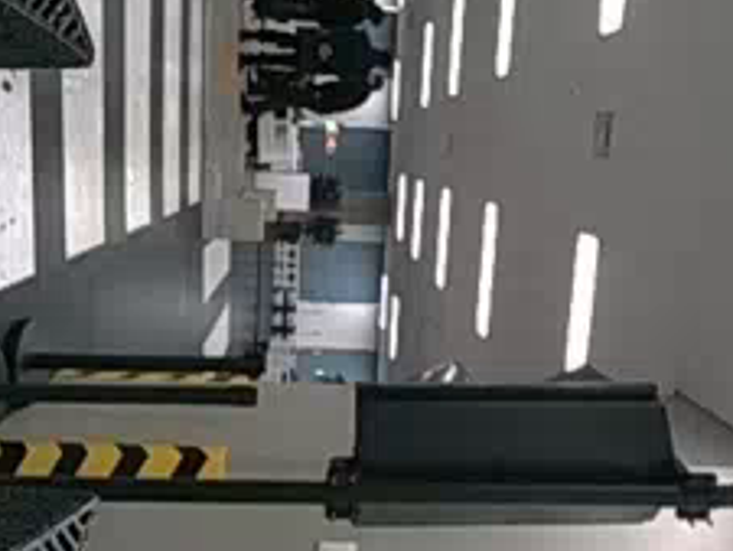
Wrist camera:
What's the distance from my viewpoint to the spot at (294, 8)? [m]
Roughly 8.44 m.
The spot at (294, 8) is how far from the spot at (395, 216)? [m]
The distance is about 3.81 m.
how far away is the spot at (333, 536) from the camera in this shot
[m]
Roughly 2.31 m.
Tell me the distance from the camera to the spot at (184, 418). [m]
That's 2.46 m.
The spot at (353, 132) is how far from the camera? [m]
Close to 11.70 m.
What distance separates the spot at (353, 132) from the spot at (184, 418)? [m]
Roughly 9.68 m in a straight line.
